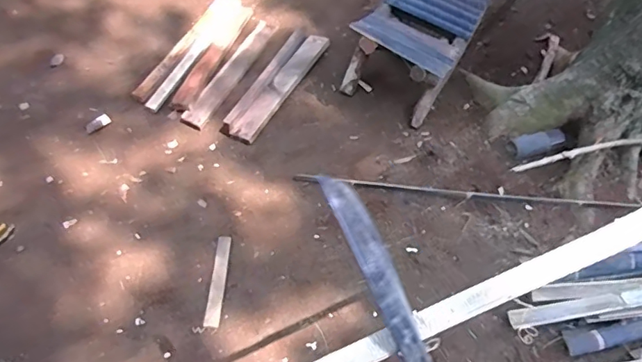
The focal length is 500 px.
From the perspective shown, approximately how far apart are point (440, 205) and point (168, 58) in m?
1.36

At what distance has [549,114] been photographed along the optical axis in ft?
6.76

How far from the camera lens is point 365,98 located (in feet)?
7.34

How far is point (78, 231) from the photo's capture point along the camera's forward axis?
1736 millimetres

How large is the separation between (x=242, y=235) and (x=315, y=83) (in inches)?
32.45

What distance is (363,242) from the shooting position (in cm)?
45.4

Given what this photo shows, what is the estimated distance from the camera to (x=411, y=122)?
85.54 inches

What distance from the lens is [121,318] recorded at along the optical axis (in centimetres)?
156.1

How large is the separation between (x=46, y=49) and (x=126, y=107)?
0.52m

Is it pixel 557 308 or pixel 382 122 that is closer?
pixel 557 308

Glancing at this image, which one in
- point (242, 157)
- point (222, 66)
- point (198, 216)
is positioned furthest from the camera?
point (222, 66)

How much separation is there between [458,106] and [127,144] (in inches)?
56.99

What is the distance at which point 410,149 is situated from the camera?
6.823 feet

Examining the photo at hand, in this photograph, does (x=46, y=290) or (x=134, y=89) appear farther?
(x=134, y=89)

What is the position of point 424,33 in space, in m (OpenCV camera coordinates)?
(0.430, -0.617, 2.091)

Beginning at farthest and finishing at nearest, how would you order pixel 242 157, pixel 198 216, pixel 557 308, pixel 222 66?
1. pixel 222 66
2. pixel 242 157
3. pixel 198 216
4. pixel 557 308

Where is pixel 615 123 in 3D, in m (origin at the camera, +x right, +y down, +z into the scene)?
(1.140, -0.223, 1.948)

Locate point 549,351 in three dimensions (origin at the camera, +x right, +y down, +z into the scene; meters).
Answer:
(0.718, 0.538, 1.570)

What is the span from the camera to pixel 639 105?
1.92 meters

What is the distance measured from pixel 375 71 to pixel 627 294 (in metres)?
1.31

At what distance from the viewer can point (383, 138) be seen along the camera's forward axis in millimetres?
2102

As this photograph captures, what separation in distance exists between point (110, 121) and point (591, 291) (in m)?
1.91

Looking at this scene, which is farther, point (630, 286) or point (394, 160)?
point (394, 160)
